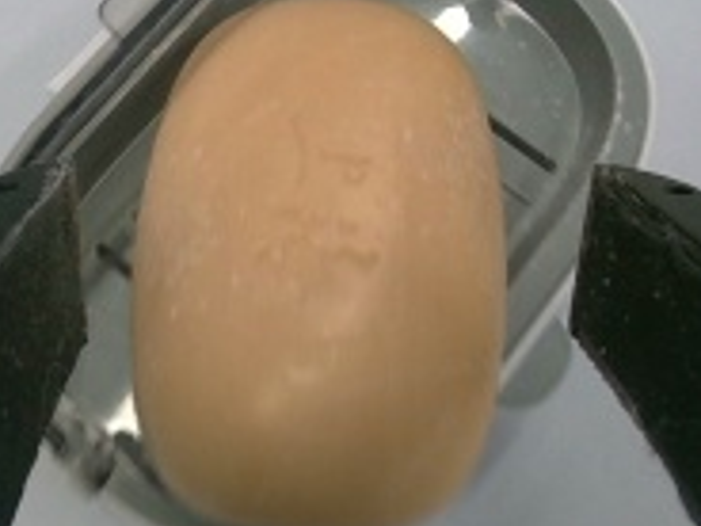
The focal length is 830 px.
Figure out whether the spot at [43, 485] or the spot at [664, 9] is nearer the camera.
The spot at [43, 485] is the nearer one.

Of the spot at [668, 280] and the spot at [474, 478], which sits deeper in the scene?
The spot at [474, 478] is farther.

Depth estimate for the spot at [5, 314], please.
Approximately 7.5 cm.

